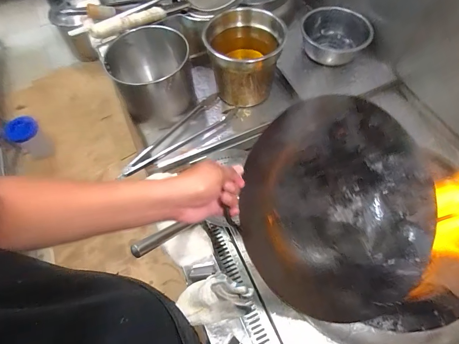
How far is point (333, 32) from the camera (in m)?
0.966
